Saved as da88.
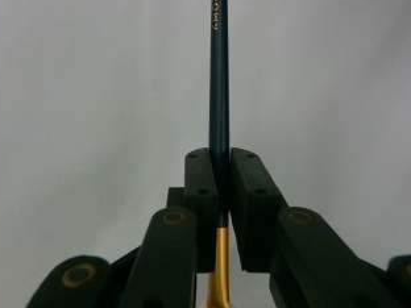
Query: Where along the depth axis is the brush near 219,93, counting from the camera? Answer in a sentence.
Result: Its depth is about 9.4 cm.
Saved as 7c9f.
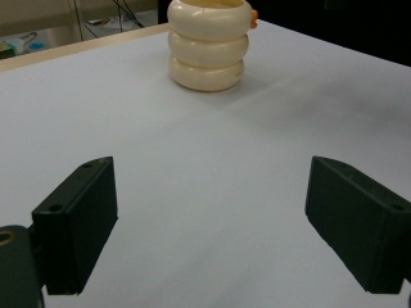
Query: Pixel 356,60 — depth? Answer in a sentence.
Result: I'd estimate 39.5 cm.
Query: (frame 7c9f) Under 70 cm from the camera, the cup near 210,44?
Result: yep
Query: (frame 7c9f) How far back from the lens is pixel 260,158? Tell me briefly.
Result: Depth: 27.3 cm.
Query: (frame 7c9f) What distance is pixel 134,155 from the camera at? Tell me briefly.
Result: Roughly 30.8 cm.
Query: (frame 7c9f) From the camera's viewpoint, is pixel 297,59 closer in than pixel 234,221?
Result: nope
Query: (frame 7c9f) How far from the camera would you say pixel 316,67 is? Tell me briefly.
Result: Somewhere near 39.9 cm.
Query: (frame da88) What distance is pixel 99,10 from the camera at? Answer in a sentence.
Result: I'd say 16.4 cm.
